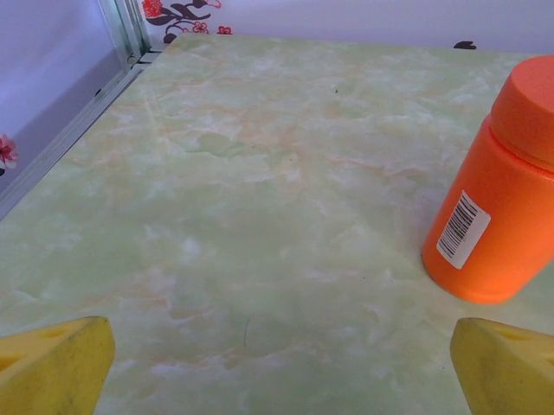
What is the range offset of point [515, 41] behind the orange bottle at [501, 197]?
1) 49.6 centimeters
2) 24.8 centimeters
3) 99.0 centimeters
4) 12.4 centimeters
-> 2
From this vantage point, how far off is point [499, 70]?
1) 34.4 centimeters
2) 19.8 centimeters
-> 1
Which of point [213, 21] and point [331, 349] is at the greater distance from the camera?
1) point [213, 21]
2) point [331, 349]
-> 1
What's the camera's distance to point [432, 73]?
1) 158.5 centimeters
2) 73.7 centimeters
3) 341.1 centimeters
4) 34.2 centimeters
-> 4
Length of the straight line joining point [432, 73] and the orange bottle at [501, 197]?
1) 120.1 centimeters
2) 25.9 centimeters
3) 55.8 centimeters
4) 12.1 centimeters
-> 2
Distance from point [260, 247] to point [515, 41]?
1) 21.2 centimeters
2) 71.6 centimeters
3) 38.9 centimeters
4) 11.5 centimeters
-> 3
